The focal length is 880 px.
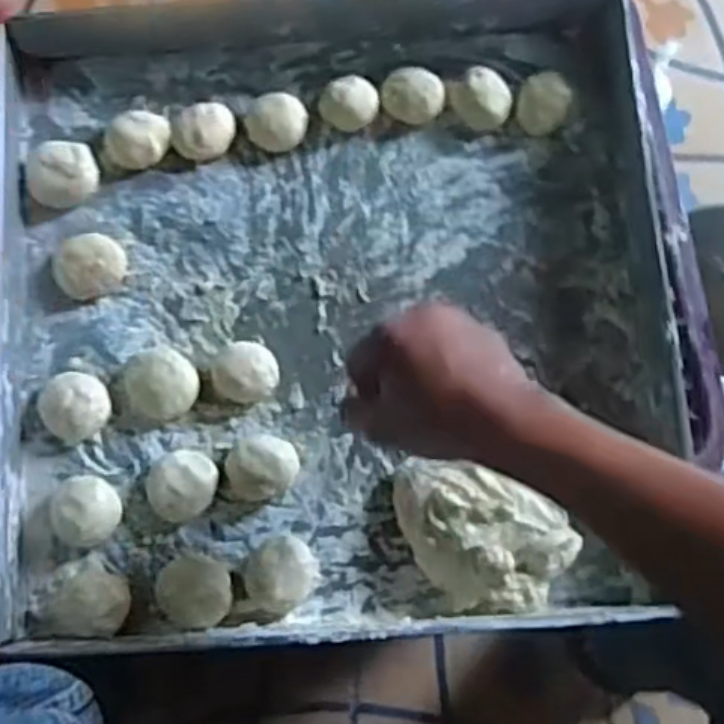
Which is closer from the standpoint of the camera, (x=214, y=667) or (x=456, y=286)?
(x=456, y=286)

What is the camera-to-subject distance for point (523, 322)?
65.4cm

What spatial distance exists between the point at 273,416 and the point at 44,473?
16.8cm

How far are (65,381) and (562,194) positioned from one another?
15.29 inches

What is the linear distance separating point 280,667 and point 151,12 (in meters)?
0.61

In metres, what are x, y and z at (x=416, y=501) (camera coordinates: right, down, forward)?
(0.036, 0.094, 0.601)

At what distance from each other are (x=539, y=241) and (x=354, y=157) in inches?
6.00

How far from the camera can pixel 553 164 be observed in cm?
68.1

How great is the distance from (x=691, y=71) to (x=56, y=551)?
2.783 feet

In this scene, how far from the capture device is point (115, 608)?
568 mm

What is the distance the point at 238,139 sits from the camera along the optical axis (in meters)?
0.67

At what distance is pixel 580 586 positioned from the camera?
0.62m

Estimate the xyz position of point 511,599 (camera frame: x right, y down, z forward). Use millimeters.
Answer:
(97, 156, 593)

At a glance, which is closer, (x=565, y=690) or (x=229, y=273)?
(x=229, y=273)

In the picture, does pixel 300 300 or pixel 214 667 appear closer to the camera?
pixel 300 300

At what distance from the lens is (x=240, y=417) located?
0.63 m

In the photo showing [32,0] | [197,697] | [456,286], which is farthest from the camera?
[32,0]

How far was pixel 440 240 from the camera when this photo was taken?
664 mm

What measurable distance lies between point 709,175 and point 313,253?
0.55m

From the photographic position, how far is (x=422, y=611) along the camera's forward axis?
2.009 ft

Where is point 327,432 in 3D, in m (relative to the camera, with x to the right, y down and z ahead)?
(-0.025, 0.051, 0.632)

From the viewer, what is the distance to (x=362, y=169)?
67.3cm

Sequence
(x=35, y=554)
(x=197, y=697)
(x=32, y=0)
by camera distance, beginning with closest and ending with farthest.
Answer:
(x=35, y=554), (x=197, y=697), (x=32, y=0)
